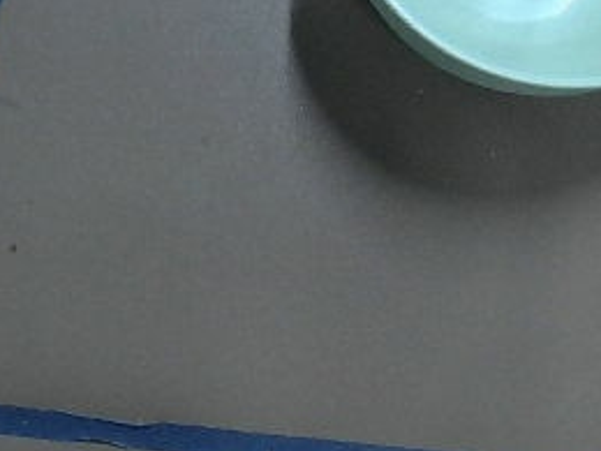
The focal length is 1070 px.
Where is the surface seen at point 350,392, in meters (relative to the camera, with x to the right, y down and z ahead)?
(0.016, 0.055, 0.353)

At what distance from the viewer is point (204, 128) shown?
363 millimetres

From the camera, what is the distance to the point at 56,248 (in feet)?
1.155

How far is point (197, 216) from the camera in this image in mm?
358

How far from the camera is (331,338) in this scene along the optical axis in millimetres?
355

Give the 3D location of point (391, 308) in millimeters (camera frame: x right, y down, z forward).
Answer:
(30, 28, 358)

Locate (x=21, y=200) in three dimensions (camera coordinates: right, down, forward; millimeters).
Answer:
(-94, -9, 354)

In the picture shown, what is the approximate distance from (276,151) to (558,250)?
10.0 centimetres

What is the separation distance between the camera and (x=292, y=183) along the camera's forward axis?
1.189ft

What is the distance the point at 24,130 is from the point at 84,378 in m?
0.086

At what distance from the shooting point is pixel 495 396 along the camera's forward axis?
356 mm

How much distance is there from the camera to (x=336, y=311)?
357 millimetres

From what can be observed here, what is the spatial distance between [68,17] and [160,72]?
3.7 centimetres

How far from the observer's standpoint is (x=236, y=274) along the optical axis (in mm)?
356

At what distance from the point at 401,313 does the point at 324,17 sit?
0.342 feet

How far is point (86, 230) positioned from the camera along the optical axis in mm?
354

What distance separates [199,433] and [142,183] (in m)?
0.086
